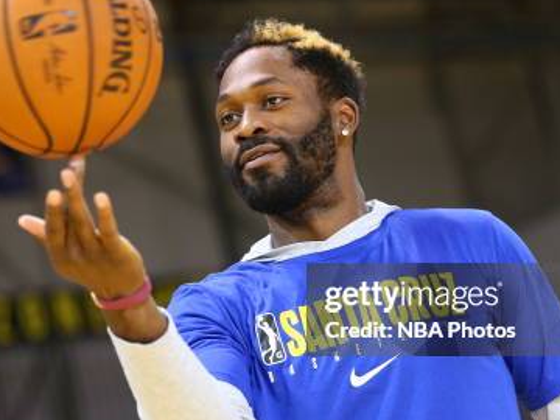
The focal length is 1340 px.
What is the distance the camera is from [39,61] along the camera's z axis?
7.75 feet

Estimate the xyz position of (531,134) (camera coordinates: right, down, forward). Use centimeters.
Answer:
(264, -79, 1417)

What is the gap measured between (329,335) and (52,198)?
0.72m

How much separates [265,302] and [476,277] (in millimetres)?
389

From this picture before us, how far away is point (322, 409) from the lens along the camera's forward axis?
225 centimetres

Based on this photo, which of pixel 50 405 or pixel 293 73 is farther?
pixel 50 405

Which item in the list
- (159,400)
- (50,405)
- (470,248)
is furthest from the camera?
(50,405)

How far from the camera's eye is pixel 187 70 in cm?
1393

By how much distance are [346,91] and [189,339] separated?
690 mm

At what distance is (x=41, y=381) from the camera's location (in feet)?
42.4

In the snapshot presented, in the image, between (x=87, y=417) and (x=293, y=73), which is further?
(x=87, y=417)

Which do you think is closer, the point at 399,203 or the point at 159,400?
the point at 159,400

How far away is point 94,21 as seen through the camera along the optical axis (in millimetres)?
2416

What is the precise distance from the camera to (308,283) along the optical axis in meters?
2.43

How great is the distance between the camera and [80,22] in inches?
93.8

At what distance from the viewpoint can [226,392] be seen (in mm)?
2115

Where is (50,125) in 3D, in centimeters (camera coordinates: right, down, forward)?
(-42, -15, 242)

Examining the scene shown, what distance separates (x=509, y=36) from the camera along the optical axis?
13.1 m

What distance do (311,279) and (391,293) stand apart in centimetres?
15

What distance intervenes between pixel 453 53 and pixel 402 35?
1611 mm

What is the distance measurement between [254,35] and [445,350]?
773 mm

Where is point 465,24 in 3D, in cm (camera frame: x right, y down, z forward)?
(198, -198, 1430)

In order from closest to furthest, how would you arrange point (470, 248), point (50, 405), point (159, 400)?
point (159, 400) < point (470, 248) < point (50, 405)
